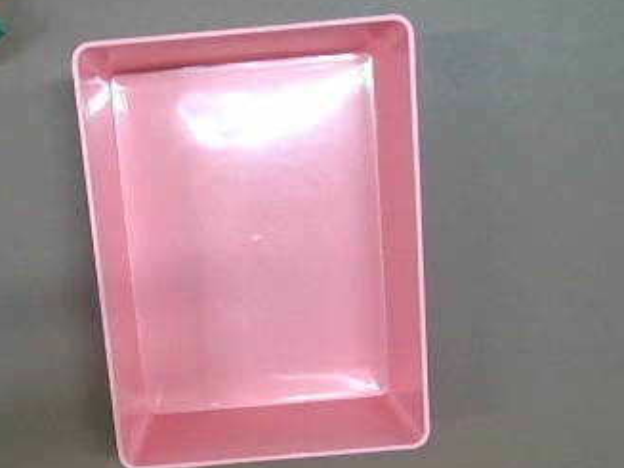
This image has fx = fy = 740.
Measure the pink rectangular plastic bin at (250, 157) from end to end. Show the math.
Actual span ≈ 32.3 cm
Edge pixels: (241, 31), (279, 457)
Span in pixels = √((279 − 241)² + (457 − 31)²) = 428 px
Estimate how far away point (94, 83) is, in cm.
57.4
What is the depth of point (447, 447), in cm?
67.2
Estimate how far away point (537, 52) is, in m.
0.606
